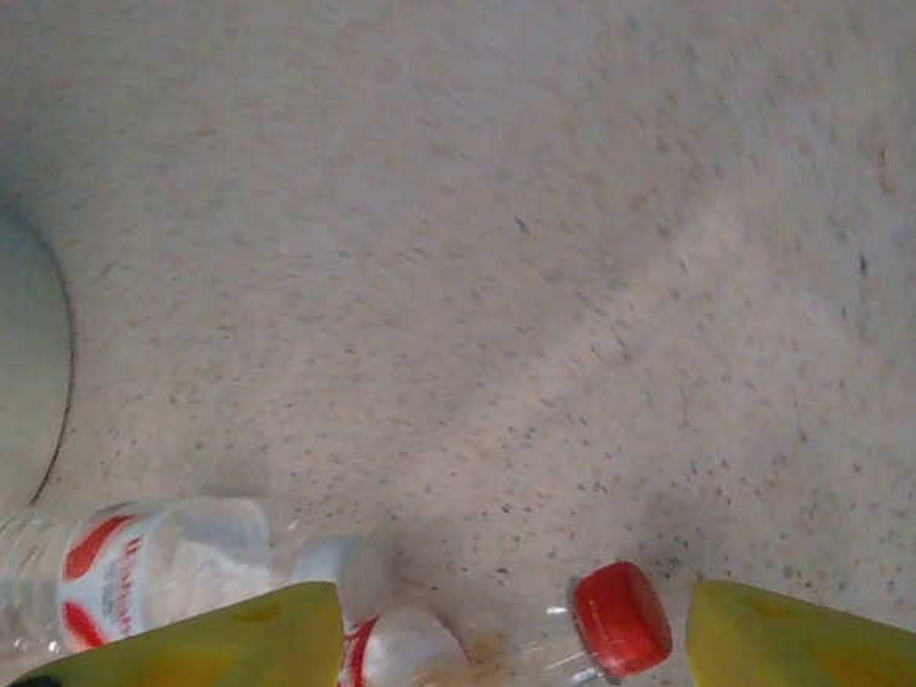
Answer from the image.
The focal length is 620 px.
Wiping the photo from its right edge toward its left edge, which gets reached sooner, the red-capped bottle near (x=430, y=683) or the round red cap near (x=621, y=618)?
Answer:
the round red cap
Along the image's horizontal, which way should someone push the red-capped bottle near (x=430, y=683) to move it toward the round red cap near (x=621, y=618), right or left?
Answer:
right
